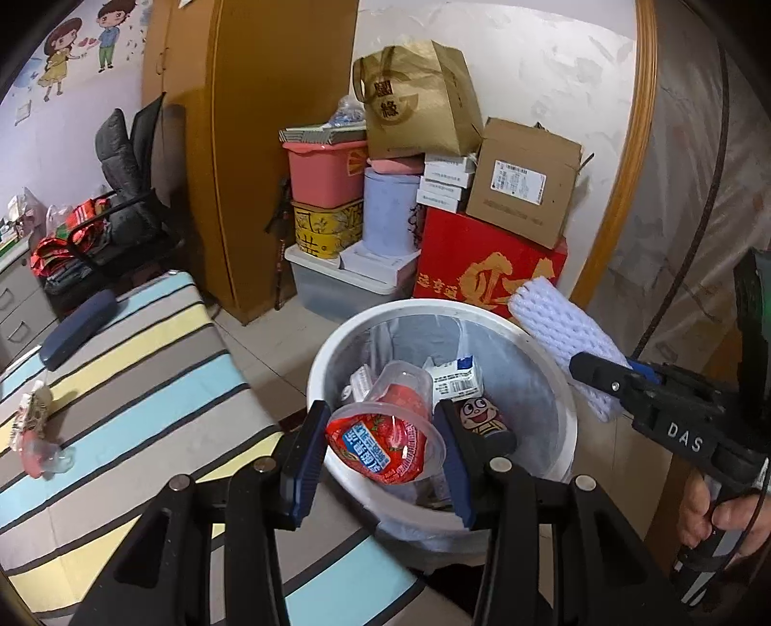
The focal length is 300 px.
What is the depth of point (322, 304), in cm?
102.8
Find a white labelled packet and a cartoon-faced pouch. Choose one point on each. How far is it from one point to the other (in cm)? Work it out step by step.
White labelled packet: at (456, 378), depth ≈ 30.2 cm
Cartoon-faced pouch: at (482, 422), depth ≈ 27.5 cm
Gap in the image plane ≈ 4.7 cm
Depth gap = 30.2 - 27.5 = 2.7 cm
Straight-line distance = √(gap in the image plane² + depth gap²) = √(4.7² + 2.7²) = 5.4 cm
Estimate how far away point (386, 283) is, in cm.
83.2
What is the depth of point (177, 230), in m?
0.713
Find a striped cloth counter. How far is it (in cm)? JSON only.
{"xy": [145, 376], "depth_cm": 22.0}
